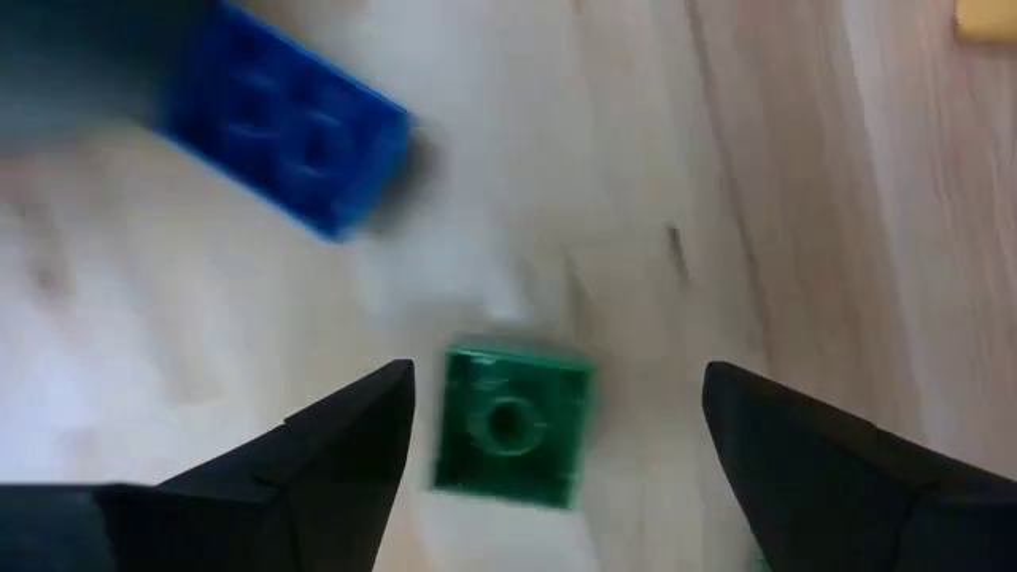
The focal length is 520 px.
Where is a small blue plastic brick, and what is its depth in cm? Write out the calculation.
Pixel: (270, 112)
Edge pixels: (184, 62), (383, 184)
Size in the image = sqrt((383 - 184)^2 + (184 - 62)^2) = 233 px
True size: about 5.1 cm
Depth = focal length * true size / size in the image = 520 * 5.1 / 233 = 11.4 cm
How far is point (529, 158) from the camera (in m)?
0.133
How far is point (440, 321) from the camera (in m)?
0.137
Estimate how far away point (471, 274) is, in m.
0.136
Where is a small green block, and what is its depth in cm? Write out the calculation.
Pixel: (517, 383)
Edge pixels: (443, 410), (583, 431)
Size in the image = sqrt((583 - 443)^2 + (431 - 410)^2) = 142 px
True size: about 3.3 cm
Depth = focal length * true size / size in the image = 520 * 3.3 / 142 = 12.1 cm
